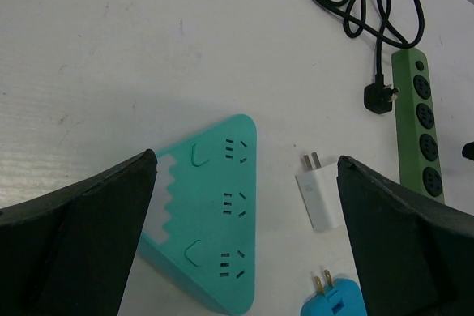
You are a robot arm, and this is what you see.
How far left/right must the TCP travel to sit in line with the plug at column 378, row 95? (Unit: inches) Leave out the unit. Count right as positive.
+6

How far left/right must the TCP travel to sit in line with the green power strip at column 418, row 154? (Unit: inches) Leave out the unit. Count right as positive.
+8

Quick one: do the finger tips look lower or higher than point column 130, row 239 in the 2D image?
higher

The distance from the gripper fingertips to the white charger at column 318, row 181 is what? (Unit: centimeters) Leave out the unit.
16

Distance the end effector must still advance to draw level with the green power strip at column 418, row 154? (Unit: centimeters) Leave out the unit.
14

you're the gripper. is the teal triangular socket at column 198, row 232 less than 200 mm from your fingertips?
yes

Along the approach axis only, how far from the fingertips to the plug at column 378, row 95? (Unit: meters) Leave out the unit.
0.20

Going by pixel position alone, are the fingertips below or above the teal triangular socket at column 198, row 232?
above

